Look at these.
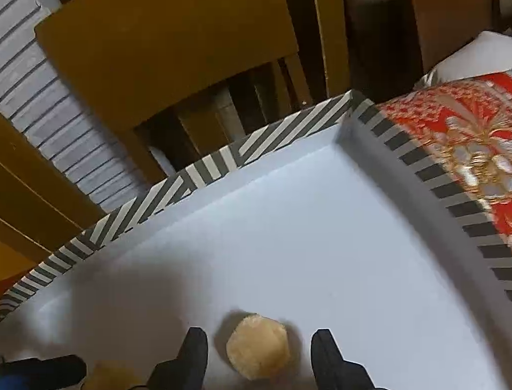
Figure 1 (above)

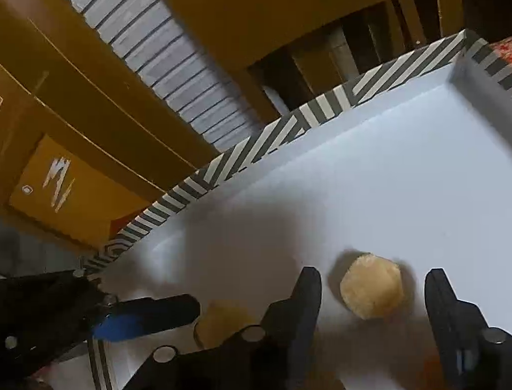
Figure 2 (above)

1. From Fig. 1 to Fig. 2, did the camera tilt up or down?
down
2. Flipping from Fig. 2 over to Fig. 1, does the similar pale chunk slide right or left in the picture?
left
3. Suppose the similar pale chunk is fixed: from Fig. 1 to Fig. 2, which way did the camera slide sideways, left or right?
left
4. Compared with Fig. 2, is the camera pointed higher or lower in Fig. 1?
higher
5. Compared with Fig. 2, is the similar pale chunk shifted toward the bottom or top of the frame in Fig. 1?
bottom
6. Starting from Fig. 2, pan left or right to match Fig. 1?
right
